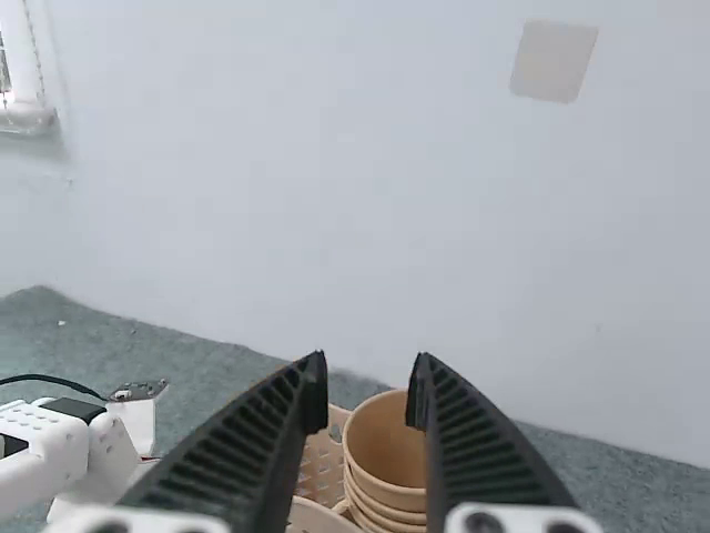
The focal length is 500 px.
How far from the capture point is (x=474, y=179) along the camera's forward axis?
47.3 centimetres

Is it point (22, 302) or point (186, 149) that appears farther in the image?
point (22, 302)

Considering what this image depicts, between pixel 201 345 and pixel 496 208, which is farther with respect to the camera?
pixel 201 345

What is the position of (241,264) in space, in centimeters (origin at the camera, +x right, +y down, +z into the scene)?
(-13.5, 0.3, 62.7)

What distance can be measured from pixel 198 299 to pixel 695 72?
0.581m

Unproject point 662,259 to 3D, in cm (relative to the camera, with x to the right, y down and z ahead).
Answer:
(27.0, -0.3, 43.7)

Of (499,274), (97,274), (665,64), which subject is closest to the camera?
(665,64)

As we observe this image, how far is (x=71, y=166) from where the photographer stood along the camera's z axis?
640 mm

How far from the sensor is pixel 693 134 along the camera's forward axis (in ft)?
1.284

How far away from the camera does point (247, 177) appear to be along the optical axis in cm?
56.4

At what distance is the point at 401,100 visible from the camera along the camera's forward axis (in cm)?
46.5

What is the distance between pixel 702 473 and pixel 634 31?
0.426 metres

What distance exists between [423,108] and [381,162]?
68mm

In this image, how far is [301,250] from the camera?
1.930ft

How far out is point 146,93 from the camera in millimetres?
549

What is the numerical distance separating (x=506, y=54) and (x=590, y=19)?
65 millimetres

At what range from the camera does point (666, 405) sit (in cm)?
49.7

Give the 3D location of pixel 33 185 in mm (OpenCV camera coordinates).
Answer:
(-424, -102, 679)

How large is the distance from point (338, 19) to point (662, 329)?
0.406 m

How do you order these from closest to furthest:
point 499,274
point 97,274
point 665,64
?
point 665,64 < point 499,274 < point 97,274

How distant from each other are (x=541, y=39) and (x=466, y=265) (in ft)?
0.715

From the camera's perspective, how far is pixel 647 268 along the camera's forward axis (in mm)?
446

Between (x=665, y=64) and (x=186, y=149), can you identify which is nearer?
(x=665, y=64)
